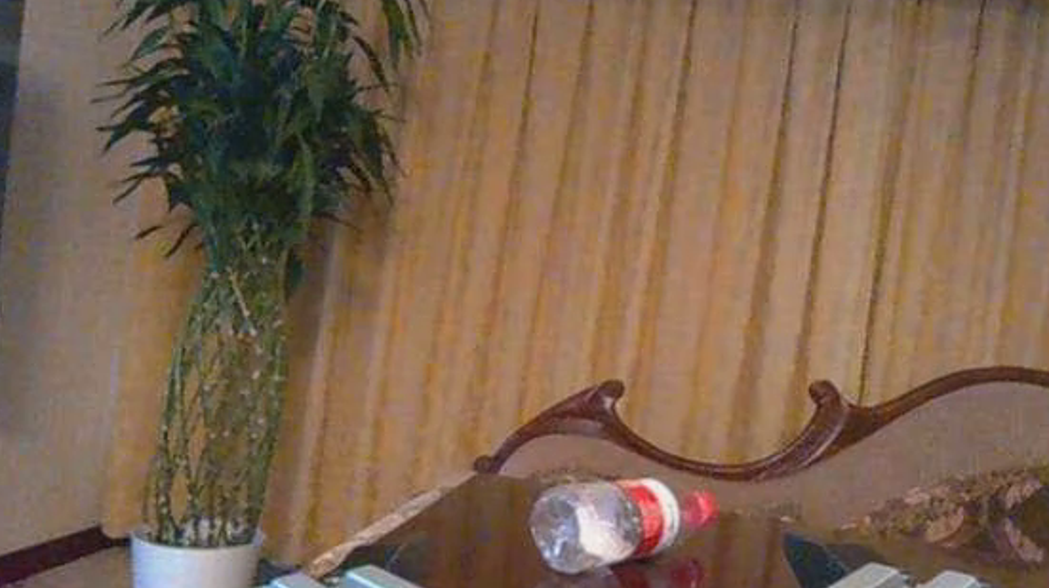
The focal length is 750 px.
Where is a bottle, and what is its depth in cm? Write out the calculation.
Location: (598, 524)
Opposite edges: (614, 482), (632, 558)
Size in pixels = sqrt((632 - 614)^2 + (558 - 482)^2) = 78 px
Real size ≈ 6.0 cm
Depth = focal length * real size / size in pixels = 750 * 6.0 / 78 = 57.7 cm
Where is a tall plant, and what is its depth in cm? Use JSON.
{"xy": [256, 86], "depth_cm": 182.2}
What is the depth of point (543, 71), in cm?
253.5
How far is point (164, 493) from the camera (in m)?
1.95
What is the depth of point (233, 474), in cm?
203.1
